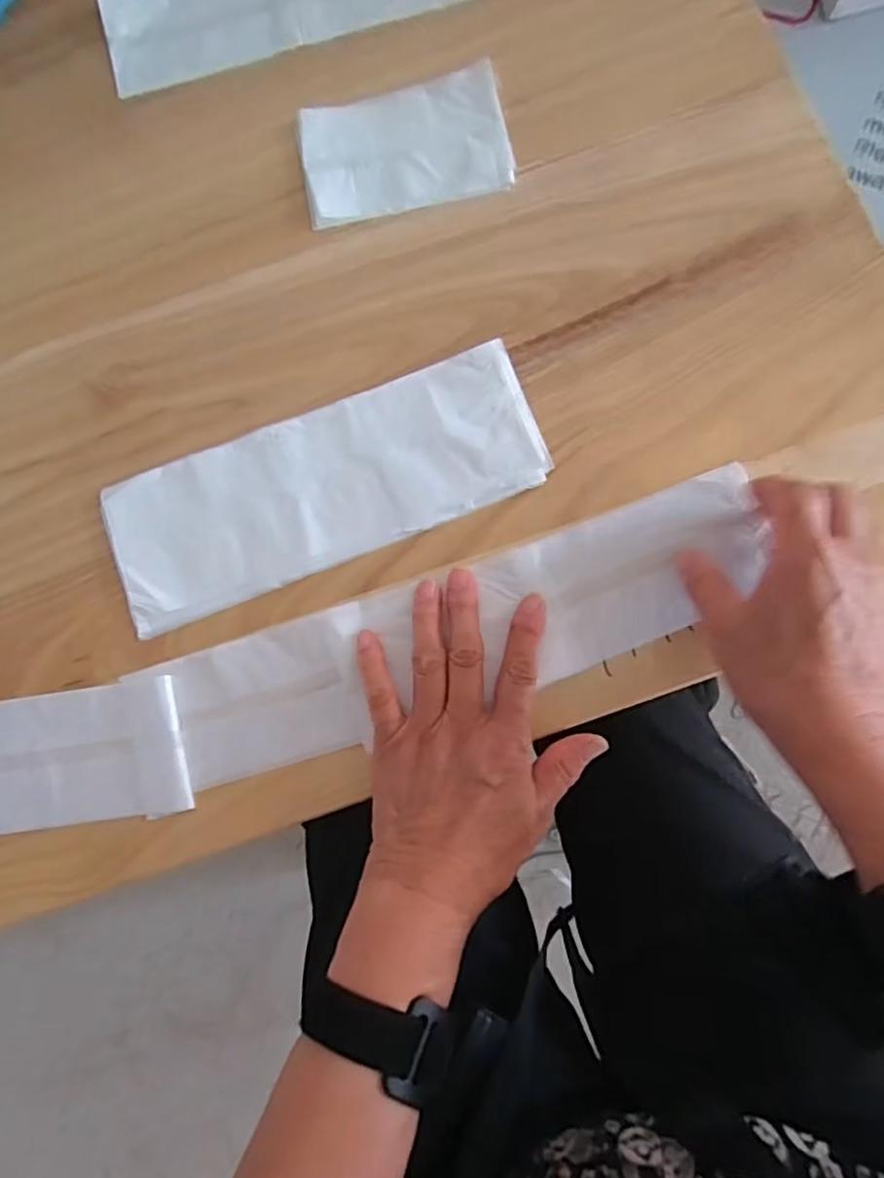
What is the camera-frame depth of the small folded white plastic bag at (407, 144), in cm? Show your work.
Edges: (302, 173), (506, 124)
True size across the line of sight ≈ 13.0 cm
Size in pixels = √((506 - 302)² + (173 - 124)²) = 210 px
Focal length ≈ 650 px
Depth = focal length × true size / size in pixels = 650 × 13.0 / 210 = 40.2 cm
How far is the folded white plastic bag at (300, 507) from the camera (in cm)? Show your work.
Edges: (115, 565), (529, 406)
True size across the line of sight ≈ 25.8 cm
Size in pixels = √((529 - 115)² + (565 - 406)²) = 443 px
Depth = focal length × true size / size in pixels = 650 × 25.8 / 443 = 37.9 cm
